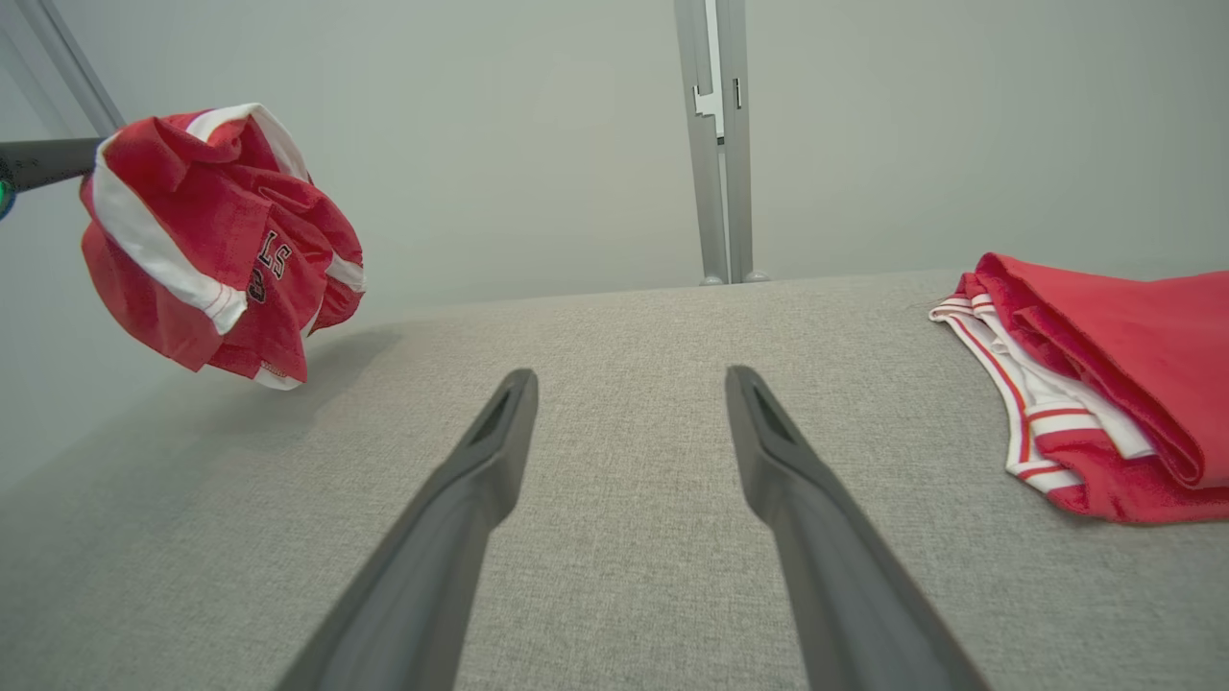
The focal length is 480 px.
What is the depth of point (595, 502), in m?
0.231
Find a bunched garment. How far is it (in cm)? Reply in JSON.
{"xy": [221, 241], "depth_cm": 28.7}
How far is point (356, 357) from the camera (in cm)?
42.1
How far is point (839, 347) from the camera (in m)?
0.299
